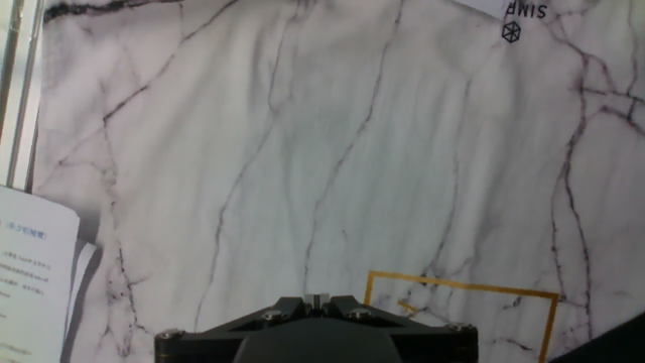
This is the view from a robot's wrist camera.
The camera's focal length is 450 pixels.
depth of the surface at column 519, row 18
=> around 39.3 centimetres
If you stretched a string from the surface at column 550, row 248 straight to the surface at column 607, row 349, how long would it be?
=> around 10.9 centimetres
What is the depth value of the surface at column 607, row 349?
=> around 41.8 centimetres
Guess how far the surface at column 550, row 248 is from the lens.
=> around 41.2 centimetres
